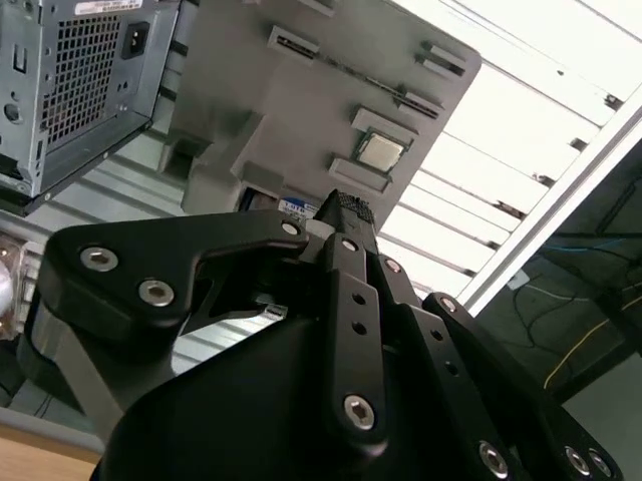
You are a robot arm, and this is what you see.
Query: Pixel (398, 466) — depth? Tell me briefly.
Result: Roughly 6.7 centimeters from the viewpoint.
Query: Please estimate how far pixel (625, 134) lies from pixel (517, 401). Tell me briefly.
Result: About 35.5 centimeters apart.
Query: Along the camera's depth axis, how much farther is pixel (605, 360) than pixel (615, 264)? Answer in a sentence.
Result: Pixel (605, 360) is farther by 29.0 centimeters.
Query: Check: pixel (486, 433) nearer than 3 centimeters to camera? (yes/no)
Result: No
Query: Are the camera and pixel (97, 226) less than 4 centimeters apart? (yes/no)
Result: No
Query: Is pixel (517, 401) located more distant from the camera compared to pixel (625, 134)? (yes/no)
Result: No
